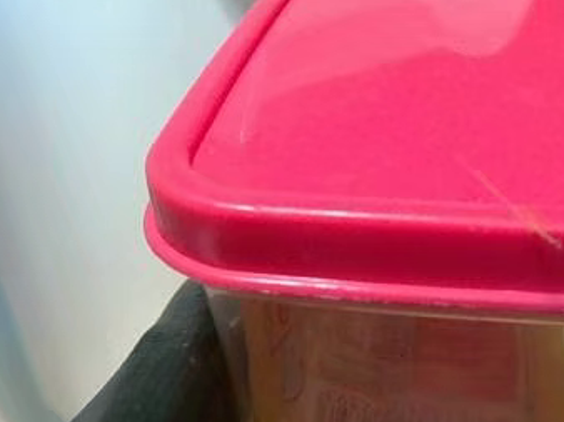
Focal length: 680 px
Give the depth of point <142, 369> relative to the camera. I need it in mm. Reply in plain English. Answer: Maybe 71 mm.
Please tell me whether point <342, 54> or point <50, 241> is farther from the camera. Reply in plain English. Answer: Point <50, 241> is more distant.
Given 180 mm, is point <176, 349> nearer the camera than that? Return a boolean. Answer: True
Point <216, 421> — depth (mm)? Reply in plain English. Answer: 74 mm.
